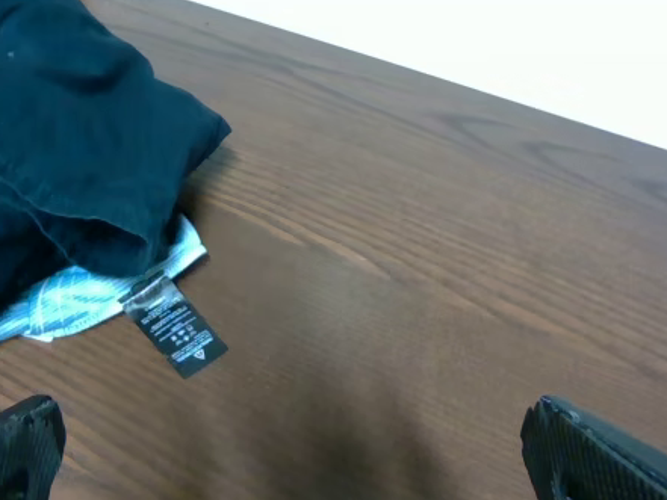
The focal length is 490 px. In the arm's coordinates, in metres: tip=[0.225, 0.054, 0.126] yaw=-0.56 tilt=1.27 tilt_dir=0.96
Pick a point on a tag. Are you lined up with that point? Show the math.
Tag: pixel (177, 333)
Going straight down, the gripper lands: below the image
Gap right in the image ≈ -0.041 m
Gap up in the image ≈ 0.117 m
Image right, in the arm's axes = (cos(yaw), sin(yaw)) = (cos(-0.56), sin(-0.56)) = (0.847, -0.531)
Image up, in the arm's axes = (-sin(yaw), cos(yaw)) = (0.531, 0.847)
Move = gap right × image right + gap up × image up = -0.041 × (0.847, -0.531) + 0.117 × (0.531, 0.847) = (0.027, 0.121) m
Goal = tip + move = (0.225, 0.054) + (0.027, 0.121) = (0.252, 0.175) m
Distance to move = √(0.027² + 0.121²) = 0.124 m
Lined up (within 0.02 m)? 0.124 ≥ 0.02, so no
